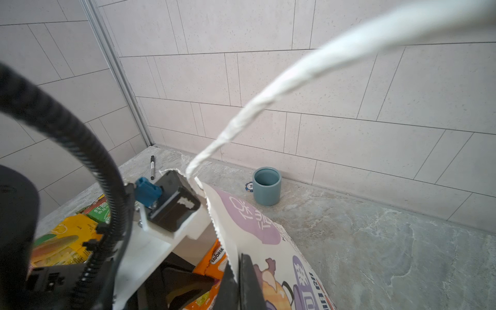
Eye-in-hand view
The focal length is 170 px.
<question>Tell me if the grey-blue cup would slide into a 200 millimetres opening without touching the sides. Reply YES or NO.</question>
<answer>YES</answer>
<question>Please report the distance between the lens and the grey-blue cup. No need to be exact. Don't use digits.</question>
<answer>four hundred ninety millimetres</answer>
